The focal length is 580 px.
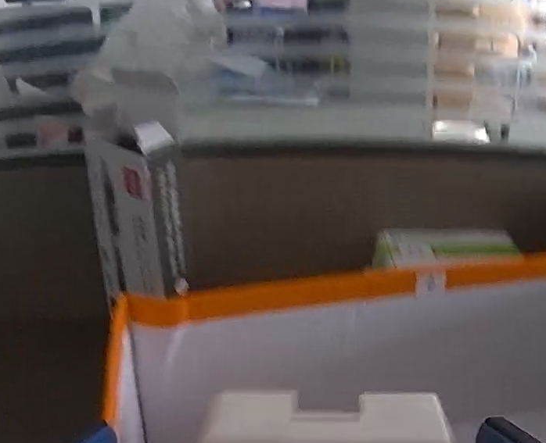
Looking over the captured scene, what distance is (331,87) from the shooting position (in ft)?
1.178

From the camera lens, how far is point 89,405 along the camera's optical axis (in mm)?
325

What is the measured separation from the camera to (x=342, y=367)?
26.7 centimetres

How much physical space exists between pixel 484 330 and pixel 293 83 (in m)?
0.188

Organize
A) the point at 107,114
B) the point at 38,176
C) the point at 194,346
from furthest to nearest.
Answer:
the point at 38,176
the point at 107,114
the point at 194,346

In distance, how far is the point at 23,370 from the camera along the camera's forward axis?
356mm

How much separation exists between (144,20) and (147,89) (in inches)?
2.21

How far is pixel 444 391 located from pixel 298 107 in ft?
0.631

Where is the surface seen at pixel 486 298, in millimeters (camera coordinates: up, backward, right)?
(-36, -268, 103)

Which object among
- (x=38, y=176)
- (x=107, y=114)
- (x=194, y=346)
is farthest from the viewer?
(x=38, y=176)

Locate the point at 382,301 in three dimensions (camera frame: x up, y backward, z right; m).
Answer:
(-0.036, -0.258, 0.049)

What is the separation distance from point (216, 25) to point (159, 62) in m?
0.042

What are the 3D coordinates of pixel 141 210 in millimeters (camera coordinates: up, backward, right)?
(7, -314, -71)

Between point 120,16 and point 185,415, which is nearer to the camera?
point 185,415

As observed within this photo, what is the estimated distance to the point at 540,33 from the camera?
1.116 ft

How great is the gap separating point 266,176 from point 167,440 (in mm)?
177

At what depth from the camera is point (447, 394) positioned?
0.287 meters

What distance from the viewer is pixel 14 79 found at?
1.172ft

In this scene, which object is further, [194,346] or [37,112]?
[37,112]

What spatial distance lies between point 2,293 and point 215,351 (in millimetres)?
232

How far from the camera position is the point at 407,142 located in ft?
1.206

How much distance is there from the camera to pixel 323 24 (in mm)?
345

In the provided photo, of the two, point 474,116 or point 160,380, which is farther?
point 474,116
